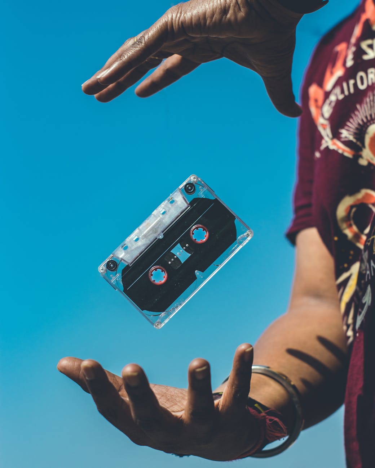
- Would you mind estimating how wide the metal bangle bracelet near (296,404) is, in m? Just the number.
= 0.057
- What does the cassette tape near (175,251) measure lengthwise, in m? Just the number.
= 0.102
